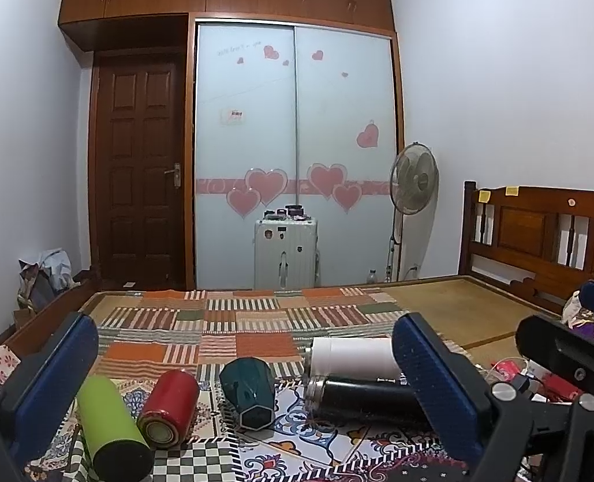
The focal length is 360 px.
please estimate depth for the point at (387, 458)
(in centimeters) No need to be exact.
Roughly 35 cm.

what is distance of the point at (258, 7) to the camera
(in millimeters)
Somewhere near 2111 mm.

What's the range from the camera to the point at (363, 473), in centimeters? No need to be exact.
32 cm or so.

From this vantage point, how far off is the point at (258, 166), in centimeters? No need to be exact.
Approximately 233 cm.

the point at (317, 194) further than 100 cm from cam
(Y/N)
Y.

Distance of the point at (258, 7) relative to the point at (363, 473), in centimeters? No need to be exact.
Estimated: 262 cm.

